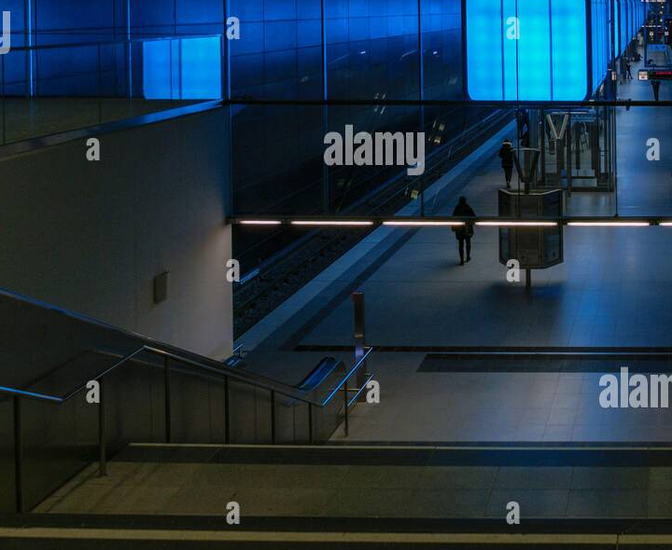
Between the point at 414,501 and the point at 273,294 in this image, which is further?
the point at 273,294

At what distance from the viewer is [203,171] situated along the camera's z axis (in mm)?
16834

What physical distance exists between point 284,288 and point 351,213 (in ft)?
15.8

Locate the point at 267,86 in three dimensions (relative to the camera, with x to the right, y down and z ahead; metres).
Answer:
(-0.94, -2.59, 18.66)

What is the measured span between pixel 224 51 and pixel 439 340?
192 inches

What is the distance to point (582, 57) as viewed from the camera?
15679mm

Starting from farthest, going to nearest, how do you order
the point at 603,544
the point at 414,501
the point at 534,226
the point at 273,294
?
the point at 273,294 → the point at 534,226 → the point at 414,501 → the point at 603,544

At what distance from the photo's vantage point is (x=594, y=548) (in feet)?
13.4

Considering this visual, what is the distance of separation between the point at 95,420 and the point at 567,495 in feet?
10.1

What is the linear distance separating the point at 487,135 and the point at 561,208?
140 cm

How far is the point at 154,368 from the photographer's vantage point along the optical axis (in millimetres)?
10115

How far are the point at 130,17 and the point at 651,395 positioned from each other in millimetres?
8399

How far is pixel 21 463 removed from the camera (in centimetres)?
771

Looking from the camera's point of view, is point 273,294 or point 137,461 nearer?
point 137,461

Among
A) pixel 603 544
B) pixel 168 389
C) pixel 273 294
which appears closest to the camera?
pixel 603 544

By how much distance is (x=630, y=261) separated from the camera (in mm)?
24577

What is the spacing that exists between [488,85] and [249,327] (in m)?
5.82

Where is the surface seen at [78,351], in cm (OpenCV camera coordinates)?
(-174, 52, 934)

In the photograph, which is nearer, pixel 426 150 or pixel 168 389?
pixel 168 389

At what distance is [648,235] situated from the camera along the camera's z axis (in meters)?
27.6

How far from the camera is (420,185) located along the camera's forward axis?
17532 millimetres

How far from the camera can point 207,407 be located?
11.2 m

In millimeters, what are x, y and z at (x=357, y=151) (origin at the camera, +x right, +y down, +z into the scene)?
(327, -1846, 20347)
